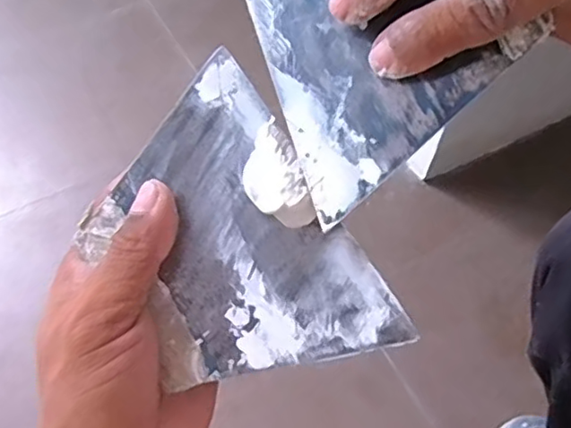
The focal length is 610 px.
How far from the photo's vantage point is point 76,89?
0.929 meters

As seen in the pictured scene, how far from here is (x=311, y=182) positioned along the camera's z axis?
0.241 m

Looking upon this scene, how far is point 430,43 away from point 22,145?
79.3cm

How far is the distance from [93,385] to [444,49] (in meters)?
0.173

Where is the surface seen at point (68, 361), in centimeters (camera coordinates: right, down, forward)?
(-8.0, 5.5, 22.6)

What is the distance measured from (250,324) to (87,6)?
36.52 inches

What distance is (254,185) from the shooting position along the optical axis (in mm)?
250

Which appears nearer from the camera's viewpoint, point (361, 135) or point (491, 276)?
point (361, 135)

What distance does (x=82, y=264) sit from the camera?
26.2cm

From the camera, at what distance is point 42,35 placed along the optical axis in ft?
3.205

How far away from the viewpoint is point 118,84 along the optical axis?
0.939 m

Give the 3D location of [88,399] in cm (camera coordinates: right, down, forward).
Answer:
(-7.2, 6.8, 22.2)

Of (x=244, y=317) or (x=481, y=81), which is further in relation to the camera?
(x=244, y=317)

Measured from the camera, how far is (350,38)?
238 millimetres

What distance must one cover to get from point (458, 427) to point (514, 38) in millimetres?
562

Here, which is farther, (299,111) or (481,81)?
(299,111)

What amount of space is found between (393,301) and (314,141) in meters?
0.071

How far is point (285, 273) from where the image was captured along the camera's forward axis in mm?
249

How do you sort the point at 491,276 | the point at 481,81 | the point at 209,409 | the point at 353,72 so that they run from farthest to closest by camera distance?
the point at 491,276 → the point at 209,409 → the point at 353,72 → the point at 481,81

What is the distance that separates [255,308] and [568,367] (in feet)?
0.684

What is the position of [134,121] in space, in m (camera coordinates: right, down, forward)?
(-0.225, -0.139, 0.910)

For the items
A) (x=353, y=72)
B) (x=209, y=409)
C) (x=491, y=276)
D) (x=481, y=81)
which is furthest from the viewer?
(x=491, y=276)

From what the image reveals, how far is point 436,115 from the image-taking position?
221 millimetres
